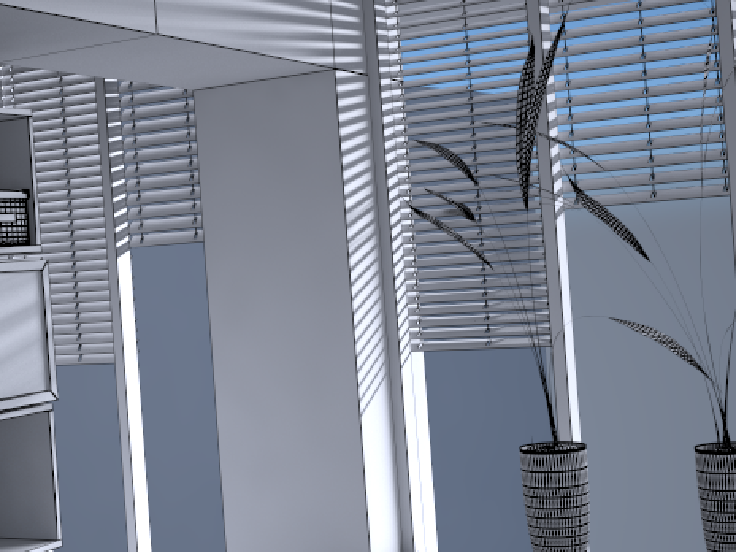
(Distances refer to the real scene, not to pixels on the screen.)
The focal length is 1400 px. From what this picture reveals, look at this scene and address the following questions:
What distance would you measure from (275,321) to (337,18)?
112cm

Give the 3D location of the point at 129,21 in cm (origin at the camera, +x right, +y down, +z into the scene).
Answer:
(-66, -71, 384)

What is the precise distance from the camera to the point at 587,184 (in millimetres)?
4989

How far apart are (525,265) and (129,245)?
1749 mm

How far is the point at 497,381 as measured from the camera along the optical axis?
55.2 ft

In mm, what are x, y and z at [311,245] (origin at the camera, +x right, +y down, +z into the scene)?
(-205, -112, 5038)

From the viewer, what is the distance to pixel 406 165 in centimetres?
531

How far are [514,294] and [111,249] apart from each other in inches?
68.6

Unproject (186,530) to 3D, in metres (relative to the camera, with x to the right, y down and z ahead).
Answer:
(-1.62, 2.27, 12.40)

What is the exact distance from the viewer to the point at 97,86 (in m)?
5.79

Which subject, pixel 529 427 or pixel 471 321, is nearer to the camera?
pixel 471 321

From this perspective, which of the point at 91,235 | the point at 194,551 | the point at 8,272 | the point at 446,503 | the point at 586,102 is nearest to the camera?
the point at 8,272

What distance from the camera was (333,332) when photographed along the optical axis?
5.01 m

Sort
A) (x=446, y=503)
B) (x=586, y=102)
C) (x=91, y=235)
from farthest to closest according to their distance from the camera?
(x=446, y=503) → (x=91, y=235) → (x=586, y=102)

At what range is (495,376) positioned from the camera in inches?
662

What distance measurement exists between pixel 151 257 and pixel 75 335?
6.21 metres

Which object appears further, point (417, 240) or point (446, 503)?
point (446, 503)

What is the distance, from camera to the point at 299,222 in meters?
5.06

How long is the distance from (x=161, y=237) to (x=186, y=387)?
6804 mm

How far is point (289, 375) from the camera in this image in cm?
510

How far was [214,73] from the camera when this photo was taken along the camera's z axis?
4.85m

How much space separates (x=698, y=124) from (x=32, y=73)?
2.93 meters

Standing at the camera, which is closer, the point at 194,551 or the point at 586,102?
the point at 586,102
